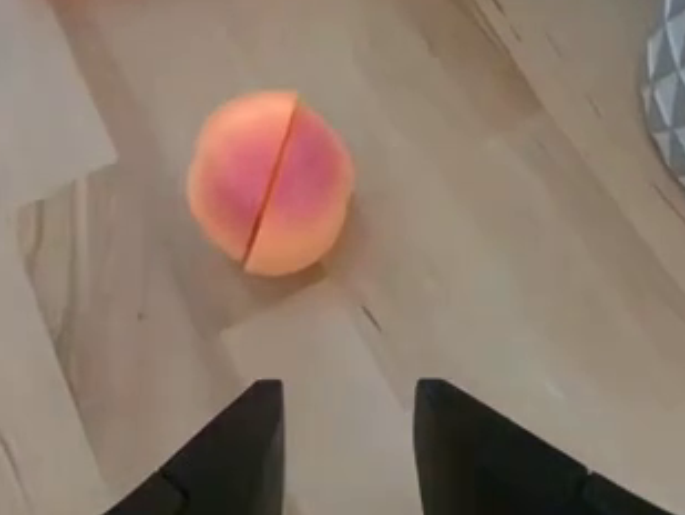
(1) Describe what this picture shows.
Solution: A toy peach with a split line across it sits on a light wooden surface in front of two black gripper fingers, with part of a silvery faceted object at the right edge.
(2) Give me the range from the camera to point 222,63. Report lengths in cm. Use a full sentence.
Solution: The depth of point 222,63 is 27.3 centimetres.
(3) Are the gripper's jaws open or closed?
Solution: The gripper's jaws are open, with a gap between them.
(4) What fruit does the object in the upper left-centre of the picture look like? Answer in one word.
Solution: Peach
